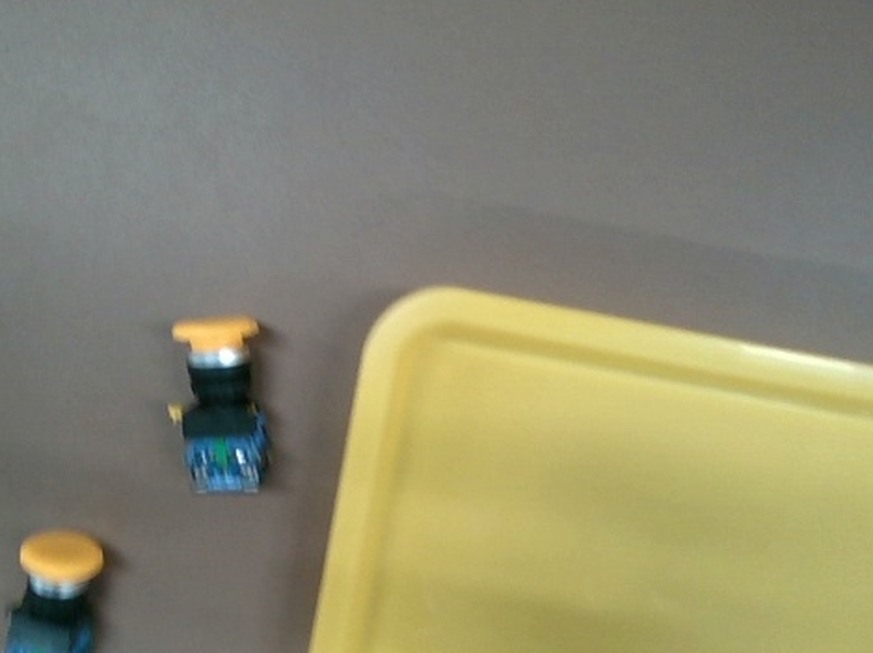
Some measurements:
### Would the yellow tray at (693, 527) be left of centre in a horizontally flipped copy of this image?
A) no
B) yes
B)

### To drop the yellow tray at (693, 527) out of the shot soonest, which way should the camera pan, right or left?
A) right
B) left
B)

